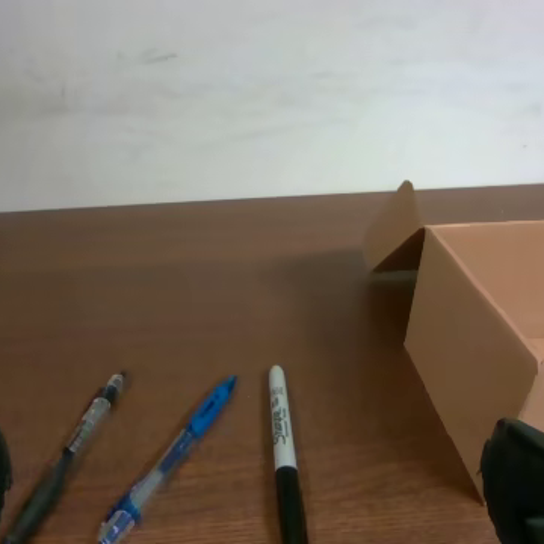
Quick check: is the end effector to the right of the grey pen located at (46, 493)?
Yes

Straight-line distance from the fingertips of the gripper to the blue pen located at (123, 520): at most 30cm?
Yes

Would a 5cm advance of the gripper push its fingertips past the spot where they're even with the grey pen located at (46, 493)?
No

